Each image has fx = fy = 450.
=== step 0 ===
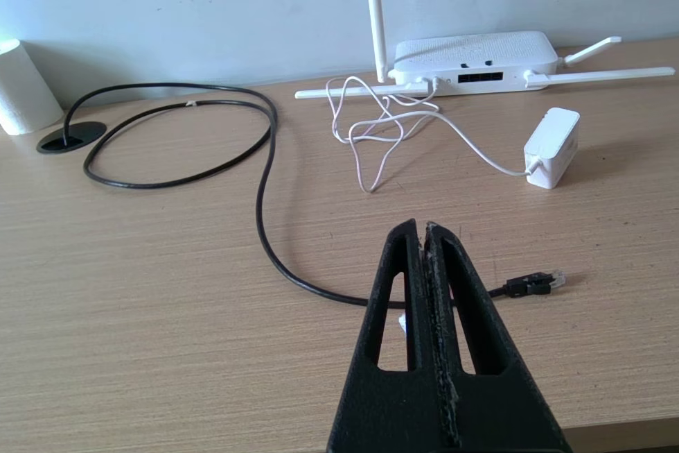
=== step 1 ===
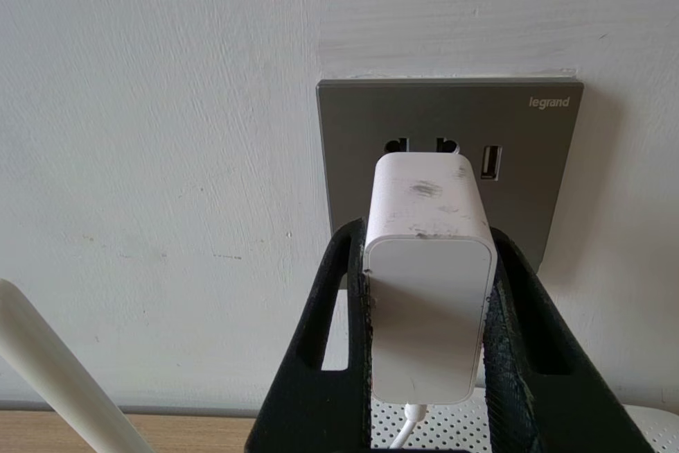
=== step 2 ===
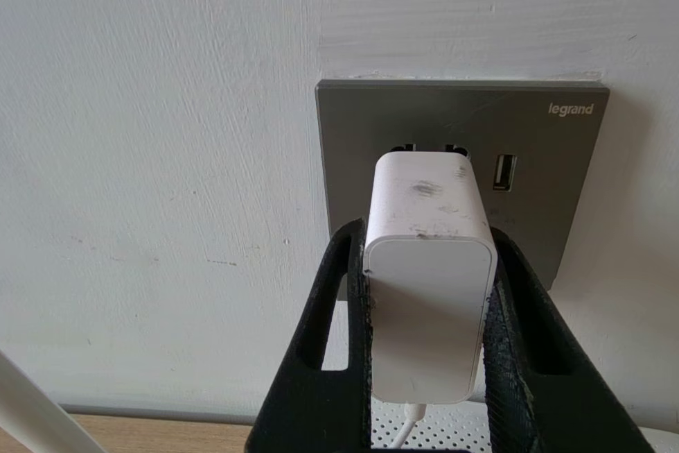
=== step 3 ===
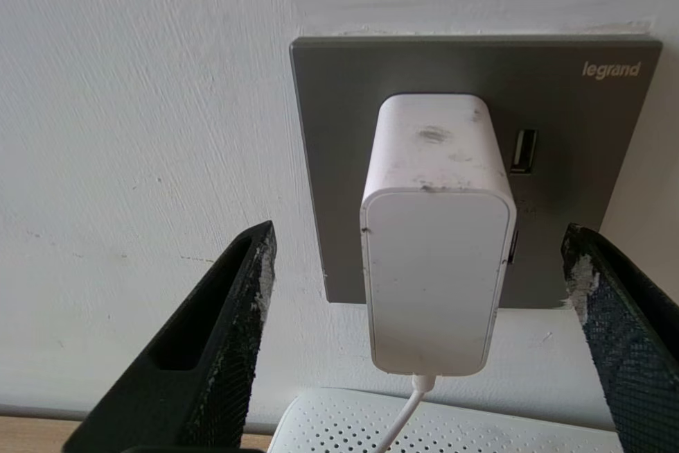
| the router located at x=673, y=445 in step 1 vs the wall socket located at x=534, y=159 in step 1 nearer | wall socket |
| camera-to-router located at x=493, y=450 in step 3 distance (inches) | 8.0 |
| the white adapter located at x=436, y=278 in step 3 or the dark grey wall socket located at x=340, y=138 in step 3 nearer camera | white adapter |
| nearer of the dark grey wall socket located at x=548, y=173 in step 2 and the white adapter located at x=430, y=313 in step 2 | white adapter |
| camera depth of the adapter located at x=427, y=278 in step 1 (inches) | 4.1 |
